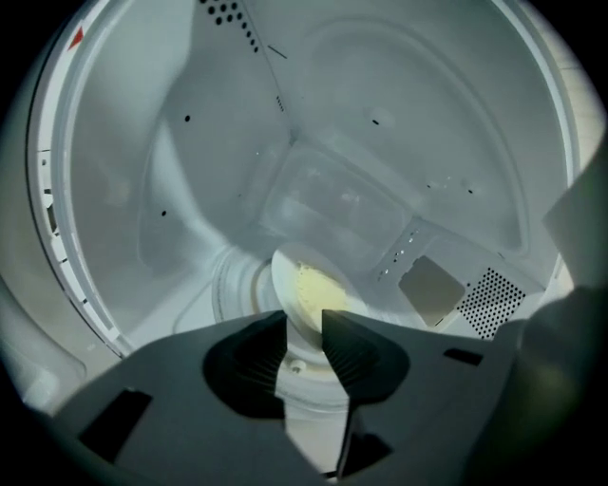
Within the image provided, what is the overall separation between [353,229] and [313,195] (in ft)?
0.391

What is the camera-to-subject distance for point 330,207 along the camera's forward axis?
11.53 inches

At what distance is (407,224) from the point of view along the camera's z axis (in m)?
0.307

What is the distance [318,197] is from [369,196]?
0.353ft

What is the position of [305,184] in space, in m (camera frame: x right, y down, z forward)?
(0.001, -0.113, 0.275)

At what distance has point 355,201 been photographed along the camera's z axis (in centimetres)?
28.7

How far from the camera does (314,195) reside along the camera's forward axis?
283 millimetres

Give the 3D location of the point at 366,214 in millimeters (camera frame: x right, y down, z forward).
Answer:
(134, -59, 298)

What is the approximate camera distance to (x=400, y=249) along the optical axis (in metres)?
0.300

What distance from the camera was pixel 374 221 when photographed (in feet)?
0.999

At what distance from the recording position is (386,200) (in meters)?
0.285

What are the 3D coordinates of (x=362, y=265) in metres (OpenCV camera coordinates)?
(0.145, 0.062, 0.345)

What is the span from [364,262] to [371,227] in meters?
0.092

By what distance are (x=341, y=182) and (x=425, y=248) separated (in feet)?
0.719

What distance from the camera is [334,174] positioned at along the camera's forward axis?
0.868 feet

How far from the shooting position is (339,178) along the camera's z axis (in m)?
0.268
